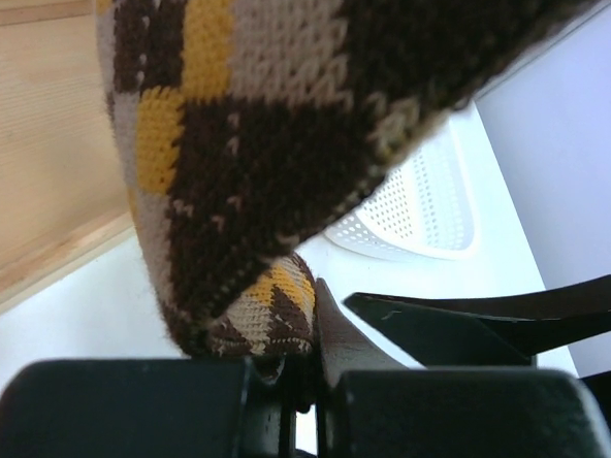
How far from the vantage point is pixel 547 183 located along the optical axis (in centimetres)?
81.9

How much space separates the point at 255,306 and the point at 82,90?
1.261ft

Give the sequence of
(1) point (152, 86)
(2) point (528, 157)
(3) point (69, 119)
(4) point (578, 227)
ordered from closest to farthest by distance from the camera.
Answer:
(1) point (152, 86) → (3) point (69, 119) → (4) point (578, 227) → (2) point (528, 157)

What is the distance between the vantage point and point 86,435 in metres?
0.030

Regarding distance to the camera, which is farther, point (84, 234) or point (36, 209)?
point (36, 209)

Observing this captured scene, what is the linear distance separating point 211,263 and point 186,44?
0.117 feet

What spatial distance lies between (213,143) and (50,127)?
1.182 ft

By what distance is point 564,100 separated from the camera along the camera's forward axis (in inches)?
31.63

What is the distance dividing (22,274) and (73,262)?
44mm

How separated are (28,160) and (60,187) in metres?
0.032

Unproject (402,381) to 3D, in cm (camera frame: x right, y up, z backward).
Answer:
(0.8, -1.2, -3.3)

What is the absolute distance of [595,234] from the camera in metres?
0.746

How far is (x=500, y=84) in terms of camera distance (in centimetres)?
91.5

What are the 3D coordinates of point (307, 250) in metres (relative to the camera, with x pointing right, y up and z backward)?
(0.002, -0.024, -0.465)

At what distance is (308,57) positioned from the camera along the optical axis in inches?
2.11

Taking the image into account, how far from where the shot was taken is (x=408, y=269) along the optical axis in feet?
1.803

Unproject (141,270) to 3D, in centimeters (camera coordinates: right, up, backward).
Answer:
(-14.2, -3.6, -35.1)

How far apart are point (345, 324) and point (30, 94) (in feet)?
1.253

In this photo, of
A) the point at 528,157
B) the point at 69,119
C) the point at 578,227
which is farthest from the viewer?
the point at 528,157

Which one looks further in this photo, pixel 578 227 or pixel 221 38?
pixel 578 227

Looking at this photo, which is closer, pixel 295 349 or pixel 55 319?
pixel 295 349

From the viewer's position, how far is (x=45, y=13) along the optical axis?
0.380 metres

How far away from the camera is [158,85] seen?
69mm
